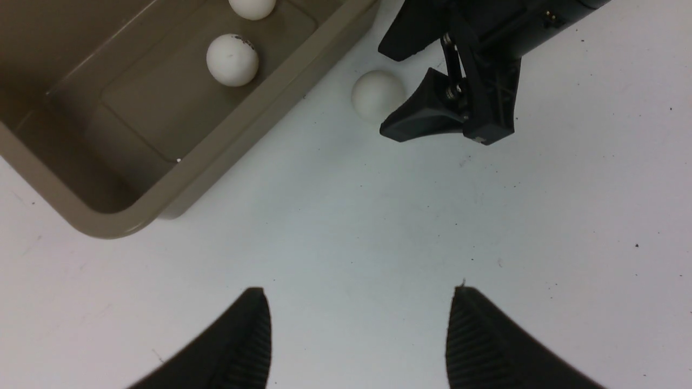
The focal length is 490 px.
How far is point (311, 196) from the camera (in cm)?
38.1
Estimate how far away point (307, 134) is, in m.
0.40
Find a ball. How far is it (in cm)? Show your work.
Location: (231, 54)
Endpoints: (206, 60), (258, 60)
Size in the image = 258 - 206 = 52 px
Actual size ≈ 4.1 cm
Distance = focal length · actual size / size in the image = 490 · 4.1 / 52 = 38.6 cm
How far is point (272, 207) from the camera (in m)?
0.38
